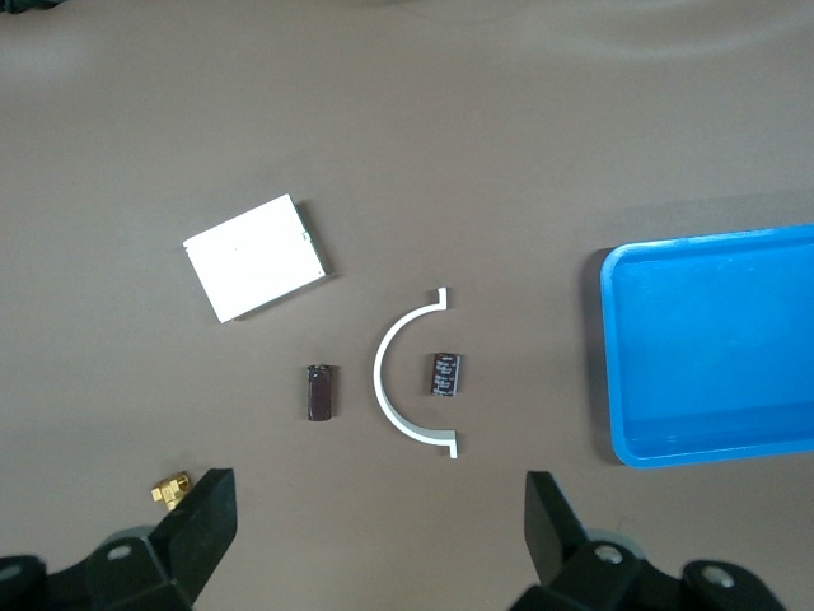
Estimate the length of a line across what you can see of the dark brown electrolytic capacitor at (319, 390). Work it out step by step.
Actual size ≈ 6.5 cm
Edge pixels: (319, 364), (319, 420)
Size in the image = 420 - 364 = 56 px
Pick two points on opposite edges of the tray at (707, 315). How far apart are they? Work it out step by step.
Actual size ≈ 26.1 cm
Edge pixels: (705, 236), (721, 459)
Size in the image = √((721 - 705)² + (459 - 236)²) = 224 px
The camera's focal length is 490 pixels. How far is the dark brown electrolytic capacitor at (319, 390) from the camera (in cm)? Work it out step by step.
Depth = focal length × actual size / size in the image = 490 × 6.5 / 56 = 56.9 cm
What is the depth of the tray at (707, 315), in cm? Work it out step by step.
Depth = focal length × actual size / size in the image = 490 × 26.1 / 224 = 57.1 cm
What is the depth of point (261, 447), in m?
0.599
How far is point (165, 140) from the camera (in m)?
0.573
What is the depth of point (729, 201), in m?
0.582
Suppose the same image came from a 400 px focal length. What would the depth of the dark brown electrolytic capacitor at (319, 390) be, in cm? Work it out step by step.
Depth = focal length × actual size / size in the image = 400 × 6.5 / 56 = 46.4 cm
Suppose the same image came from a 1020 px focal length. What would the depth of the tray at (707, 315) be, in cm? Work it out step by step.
Depth = focal length × actual size / size in the image = 1020 × 26.1 / 224 = 118.8 cm
